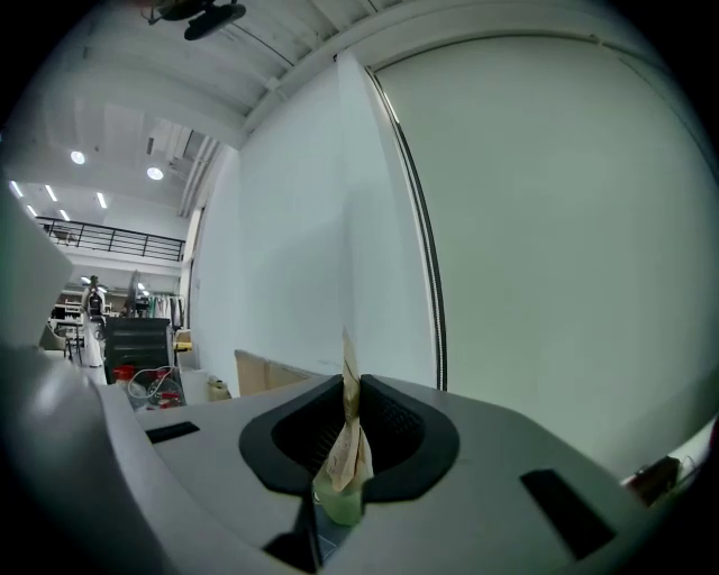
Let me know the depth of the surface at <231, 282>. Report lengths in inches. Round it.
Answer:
28 in.
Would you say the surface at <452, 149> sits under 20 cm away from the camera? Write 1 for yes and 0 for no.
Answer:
0
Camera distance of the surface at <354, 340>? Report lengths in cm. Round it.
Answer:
I'd say 30 cm.
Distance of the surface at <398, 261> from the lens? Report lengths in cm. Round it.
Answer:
It's 25 cm away.
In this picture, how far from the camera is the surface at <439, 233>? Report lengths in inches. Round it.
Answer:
15 in, roughly.
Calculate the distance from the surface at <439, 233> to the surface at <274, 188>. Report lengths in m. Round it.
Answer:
My estimate is 0.61 m.
